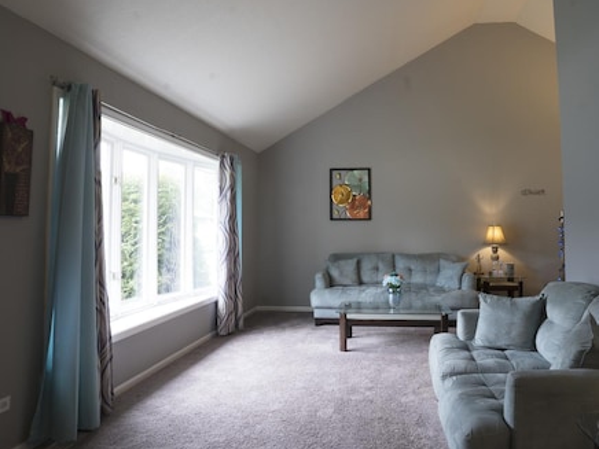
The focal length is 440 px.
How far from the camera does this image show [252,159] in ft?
21.2

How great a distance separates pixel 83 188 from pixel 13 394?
1.15 meters

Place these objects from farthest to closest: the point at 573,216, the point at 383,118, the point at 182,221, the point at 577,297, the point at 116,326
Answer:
the point at 383,118, the point at 182,221, the point at 116,326, the point at 573,216, the point at 577,297

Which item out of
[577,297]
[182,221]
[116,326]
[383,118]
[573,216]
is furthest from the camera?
[383,118]

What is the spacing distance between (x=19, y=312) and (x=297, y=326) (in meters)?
3.41

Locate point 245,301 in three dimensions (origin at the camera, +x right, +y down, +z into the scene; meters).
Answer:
(-0.70, 1.03, 6.17)

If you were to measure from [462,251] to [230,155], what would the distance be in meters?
3.35

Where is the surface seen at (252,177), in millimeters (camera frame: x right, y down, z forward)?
(-655, -678, 6442)

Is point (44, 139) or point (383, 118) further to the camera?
point (383, 118)

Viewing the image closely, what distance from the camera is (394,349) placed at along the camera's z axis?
4388 millimetres

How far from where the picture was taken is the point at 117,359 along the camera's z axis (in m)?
3.49

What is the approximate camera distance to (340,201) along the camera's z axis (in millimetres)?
6320

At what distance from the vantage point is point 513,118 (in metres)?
5.79

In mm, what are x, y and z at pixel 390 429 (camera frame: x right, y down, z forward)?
(557, 1226, 2682)

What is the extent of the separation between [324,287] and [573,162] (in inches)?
132

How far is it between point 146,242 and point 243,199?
1916 millimetres

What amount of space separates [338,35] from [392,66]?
1955mm

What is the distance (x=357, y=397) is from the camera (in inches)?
127

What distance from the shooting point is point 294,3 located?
3.39 meters

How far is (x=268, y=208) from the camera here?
6.60 metres

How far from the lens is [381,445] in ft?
8.18

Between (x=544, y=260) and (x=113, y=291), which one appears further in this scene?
(x=544, y=260)
